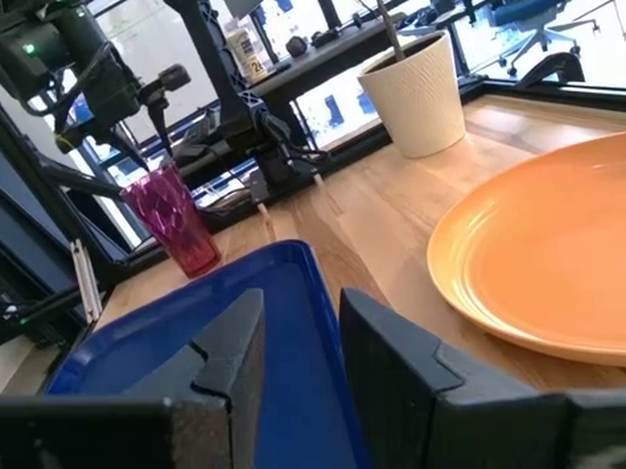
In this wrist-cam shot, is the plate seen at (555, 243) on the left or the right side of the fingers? Right.
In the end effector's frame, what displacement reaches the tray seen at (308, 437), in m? Right by 0.022 metres, down by 0.184 metres, forward by 0.134 metres.
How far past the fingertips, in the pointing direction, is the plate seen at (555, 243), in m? 0.218 metres.
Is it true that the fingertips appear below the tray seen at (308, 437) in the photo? No.
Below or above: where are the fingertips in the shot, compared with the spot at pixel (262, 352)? Above.
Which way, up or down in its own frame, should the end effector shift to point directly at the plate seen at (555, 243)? Down.
